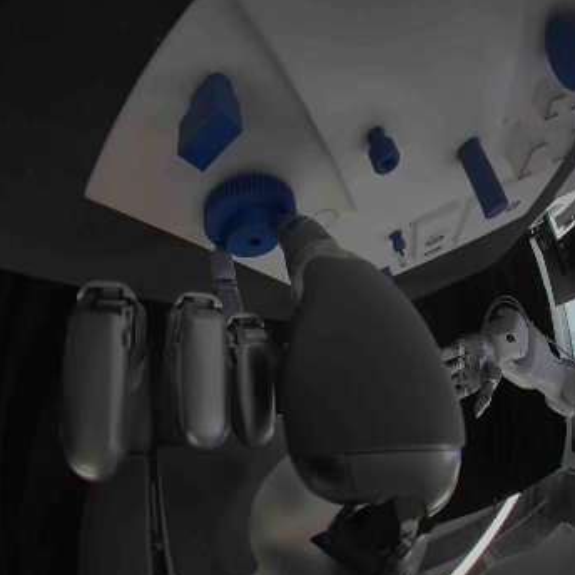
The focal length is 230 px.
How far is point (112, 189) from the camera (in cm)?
10.1
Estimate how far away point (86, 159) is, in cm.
8.6
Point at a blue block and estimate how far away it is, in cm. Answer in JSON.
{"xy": [209, 119], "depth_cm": 6.2}
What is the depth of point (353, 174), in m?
0.112
